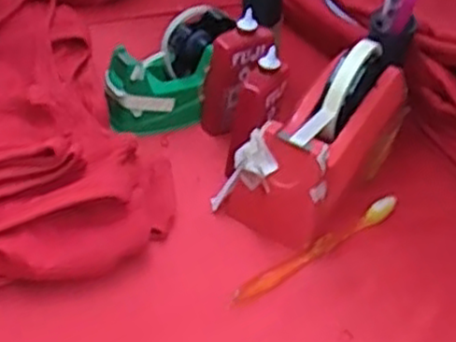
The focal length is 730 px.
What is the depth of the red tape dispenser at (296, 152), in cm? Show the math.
Opposite edges: (377, 42), (225, 213)
Actual size ~ 19.5 cm
Size in the image = sqrt((377 - 225)**2 + (213 - 42)**2) = 229 px
Depth = focal length * actual size / size in the image = 730 * 19.5 / 229 = 62.2 cm
